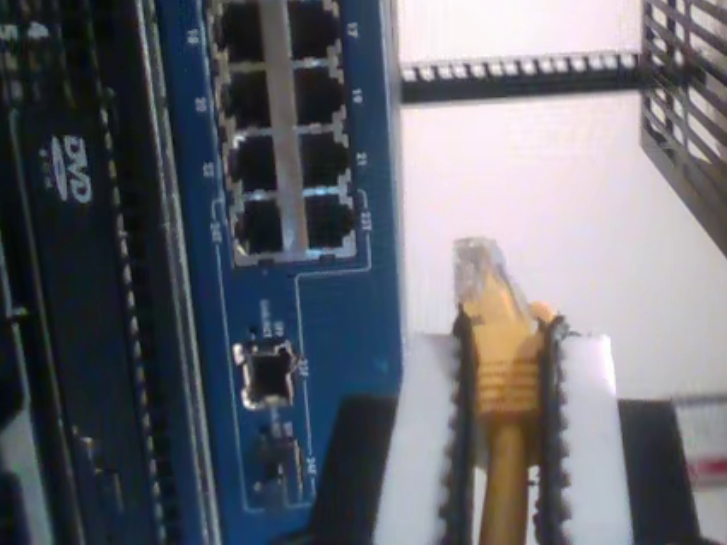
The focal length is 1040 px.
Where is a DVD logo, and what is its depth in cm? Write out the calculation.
Location: (67, 152)
Endpoints: (66, 135), (74, 198)
Span in pixels = √((74 − 66)² + (198 − 135)²) = 64 px
Physical span ≈ 1.2 cm
Depth = focal length × physical span ÷ span in pixels = 1040 × 1.2 ÷ 64 = 19.5 cm
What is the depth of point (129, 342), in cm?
21.1
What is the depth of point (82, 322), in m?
0.209
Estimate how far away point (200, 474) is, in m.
0.225
